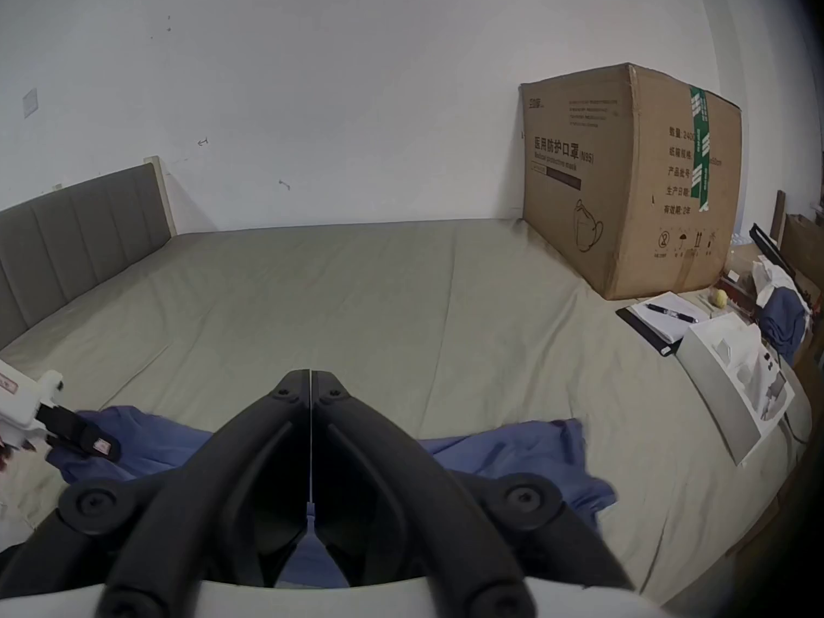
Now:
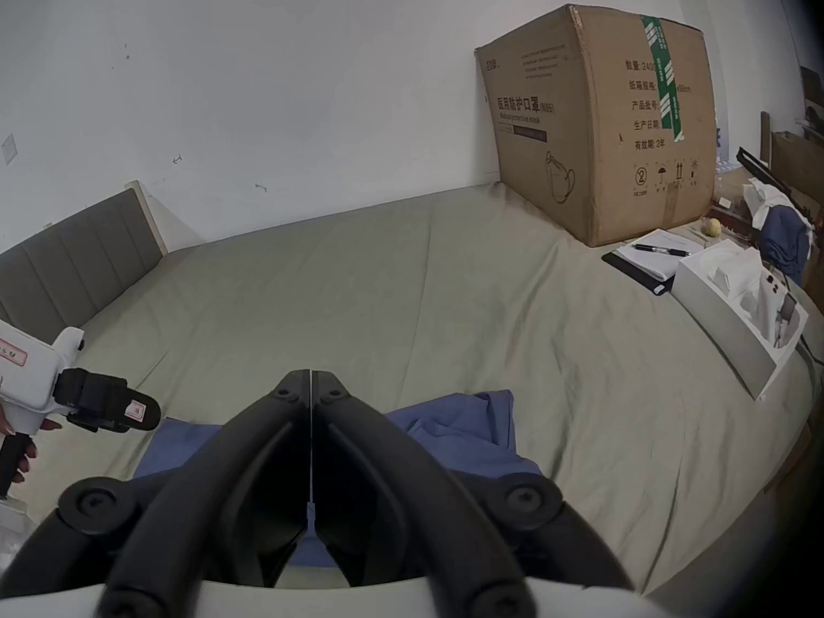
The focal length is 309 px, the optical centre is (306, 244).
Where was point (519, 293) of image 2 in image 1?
[539, 336]
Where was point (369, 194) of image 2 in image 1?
[393, 210]
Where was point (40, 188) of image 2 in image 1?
[55, 147]
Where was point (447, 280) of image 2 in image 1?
[470, 312]
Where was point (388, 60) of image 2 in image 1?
[434, 80]
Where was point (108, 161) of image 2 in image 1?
[131, 132]
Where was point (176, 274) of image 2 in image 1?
[185, 259]
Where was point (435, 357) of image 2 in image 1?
[457, 388]
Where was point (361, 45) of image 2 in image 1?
[410, 61]
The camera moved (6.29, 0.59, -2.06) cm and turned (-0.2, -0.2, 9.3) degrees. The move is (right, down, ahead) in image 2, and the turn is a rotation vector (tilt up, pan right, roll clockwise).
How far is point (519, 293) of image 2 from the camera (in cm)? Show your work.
Match in image 1: (539, 336)
Lens distortion: too large to triangulate
Depth ~ 44.6 cm
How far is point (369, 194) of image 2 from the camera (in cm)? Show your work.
Match in image 1: (393, 210)
Lens distortion: small
Without the rotation = (393, 210) rotated by (0.2, 0.2, -9.3) degrees = (387, 195)
Parallax in x = 387 - 369 = 18 px
Pixels from centre = 387 - 306 = 81 px
Depth = (focal length * move right - pixels from centre * move ahead) / parallax = (309 * 6.29 - 81 * (-2.06)) / 18 = (1943.61 - (-166.86)) / 18 = 2110.47 / 18 = 117.2 cm
